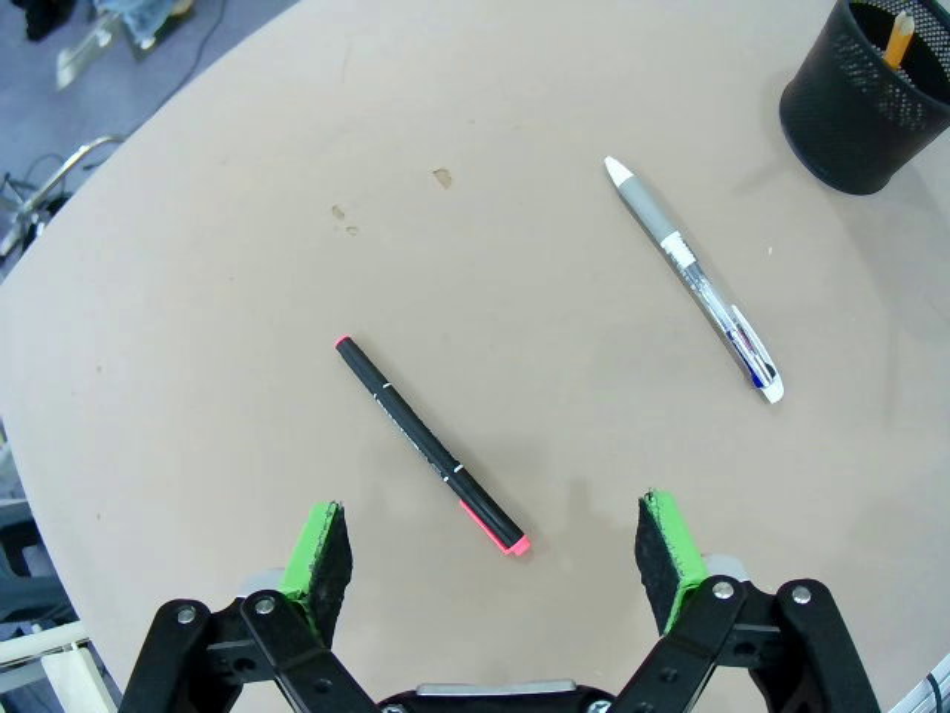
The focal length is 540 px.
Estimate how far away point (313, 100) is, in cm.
28.4
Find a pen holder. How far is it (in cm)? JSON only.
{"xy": [863, 103], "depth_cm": 17.0}
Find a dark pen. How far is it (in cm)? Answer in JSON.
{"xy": [426, 444], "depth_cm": 24.2}
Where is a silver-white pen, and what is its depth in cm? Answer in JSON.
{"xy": [695, 282], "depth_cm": 23.4}
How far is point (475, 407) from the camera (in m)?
0.250
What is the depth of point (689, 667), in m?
0.075
